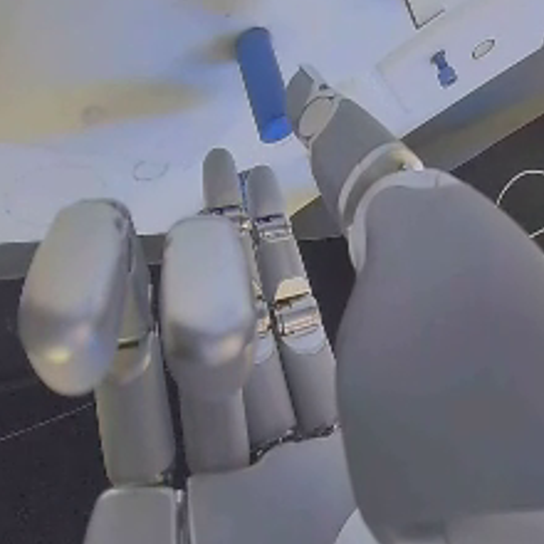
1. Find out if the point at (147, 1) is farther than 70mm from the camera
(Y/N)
Y
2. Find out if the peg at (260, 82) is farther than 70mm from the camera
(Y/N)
Y
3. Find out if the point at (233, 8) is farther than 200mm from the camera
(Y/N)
N
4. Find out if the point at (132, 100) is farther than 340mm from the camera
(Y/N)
N
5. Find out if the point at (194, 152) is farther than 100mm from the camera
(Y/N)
Y
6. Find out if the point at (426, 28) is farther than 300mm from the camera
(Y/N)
N
